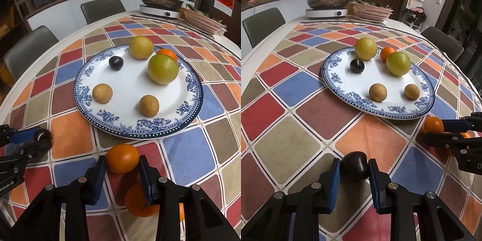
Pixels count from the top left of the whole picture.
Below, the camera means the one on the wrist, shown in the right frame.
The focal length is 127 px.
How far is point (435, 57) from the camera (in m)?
0.373
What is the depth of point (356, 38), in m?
0.319
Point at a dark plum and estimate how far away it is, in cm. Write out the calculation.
Location: (353, 168)
Edges: (354, 151), (354, 180)
Span in pixels = 180 - 151 = 29 px
Actual span: about 2.6 cm
Depth = focal length * actual span / span in pixels = 127 * 2.6 / 29 = 11.4 cm
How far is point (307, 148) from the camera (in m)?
0.137
